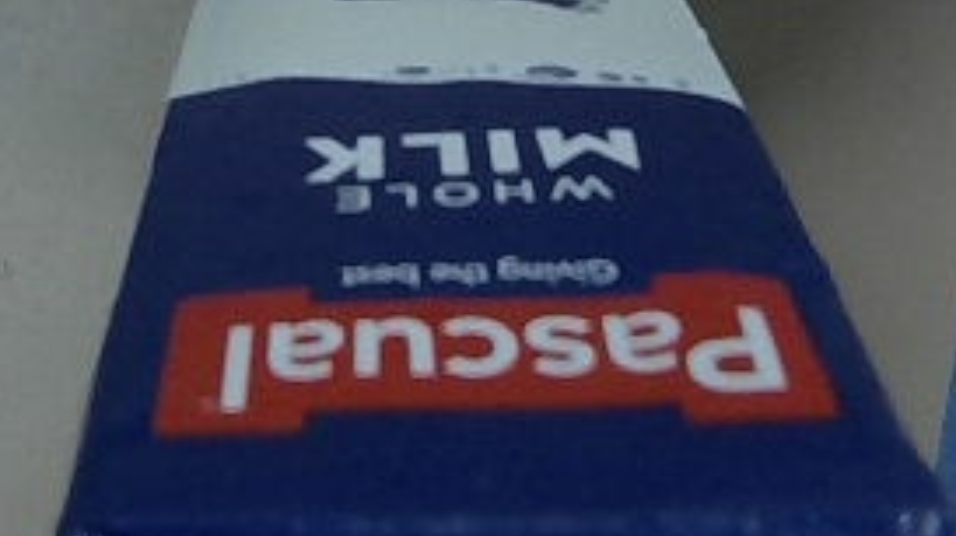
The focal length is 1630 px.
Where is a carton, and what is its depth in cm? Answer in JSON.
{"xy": [509, 527], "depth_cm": 12.7}
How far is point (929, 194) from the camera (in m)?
0.323
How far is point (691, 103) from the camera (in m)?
0.192
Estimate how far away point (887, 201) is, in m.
0.324
